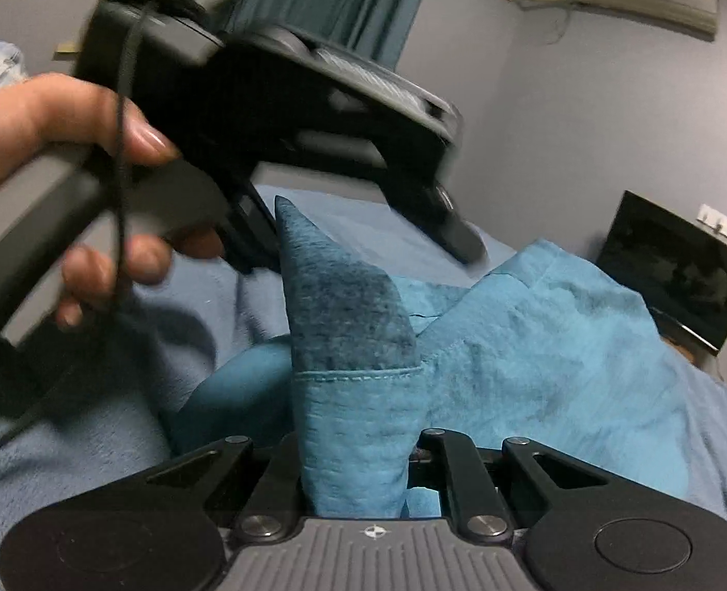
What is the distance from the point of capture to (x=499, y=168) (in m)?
2.21

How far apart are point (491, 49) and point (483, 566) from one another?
2.74 meters

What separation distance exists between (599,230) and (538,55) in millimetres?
1255

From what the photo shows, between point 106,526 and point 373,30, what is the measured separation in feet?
7.77

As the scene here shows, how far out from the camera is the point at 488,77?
2.15 meters

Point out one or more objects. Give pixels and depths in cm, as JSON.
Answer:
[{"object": "dark TV screen", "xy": [677, 266], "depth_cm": 129.9}, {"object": "teal curtain", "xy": [320, 1], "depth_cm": 173.4}]

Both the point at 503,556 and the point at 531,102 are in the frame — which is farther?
the point at 531,102

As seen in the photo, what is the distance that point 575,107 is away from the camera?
1815 mm

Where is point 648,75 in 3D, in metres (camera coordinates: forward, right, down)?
(1.438, 1.562, -1.258)

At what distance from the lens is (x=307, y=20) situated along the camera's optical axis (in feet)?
5.81

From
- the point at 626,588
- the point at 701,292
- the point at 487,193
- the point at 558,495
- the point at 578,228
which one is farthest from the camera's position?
the point at 487,193

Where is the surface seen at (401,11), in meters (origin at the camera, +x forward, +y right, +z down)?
(1.728, 0.194, -1.596)

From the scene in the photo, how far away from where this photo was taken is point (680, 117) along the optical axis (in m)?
1.33

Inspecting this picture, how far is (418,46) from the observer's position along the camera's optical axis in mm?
1860

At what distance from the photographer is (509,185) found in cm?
215.8

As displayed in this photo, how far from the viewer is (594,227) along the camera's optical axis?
1.75m

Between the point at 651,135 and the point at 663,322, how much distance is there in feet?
3.25

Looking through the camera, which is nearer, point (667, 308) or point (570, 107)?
point (667, 308)
